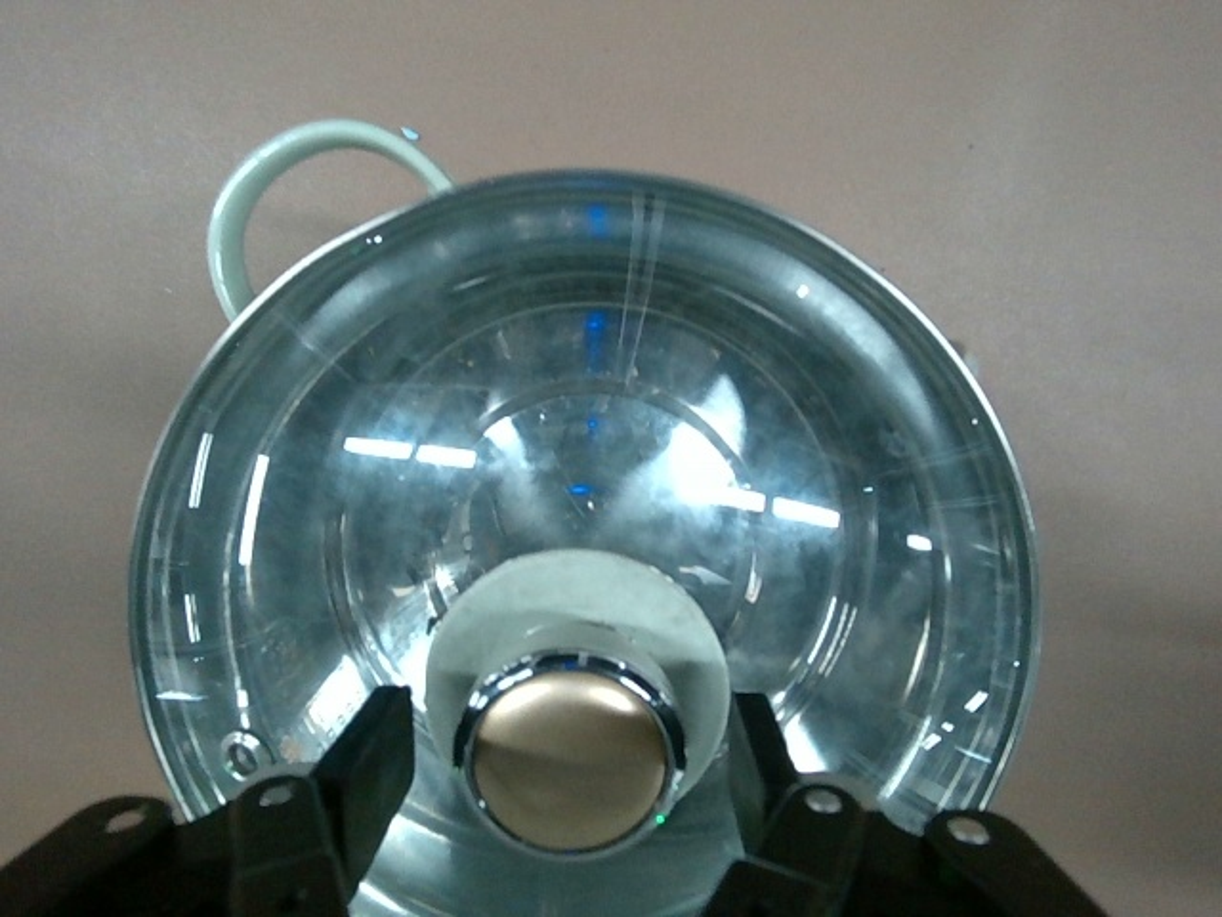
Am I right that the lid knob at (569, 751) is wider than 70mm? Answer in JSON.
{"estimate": false}
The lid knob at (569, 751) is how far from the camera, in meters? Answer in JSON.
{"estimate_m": 0.140}
